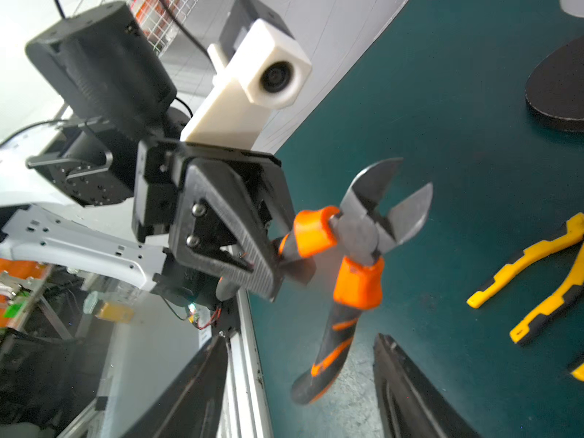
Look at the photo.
**Question:** How much more must the gripper move forward for its fingers to be level with the orange-handled pliers near (x=357, y=282)?
[a] 1 inch
[b] 2 inches
**Answer:** [a] 1 inch

**Question:** Q: lateral offset of the orange-handled pliers near (x=357, y=282) from the end effector's fingertips.
[a] 1 inch to the right
[b] 1 inch to the left
**Answer:** [a] 1 inch to the right

**Question:** Looking through the wrist camera, do I go up or down to face the orange-handled pliers near (x=357, y=282) head-on?
[a] up
[b] down
**Answer:** [a] up

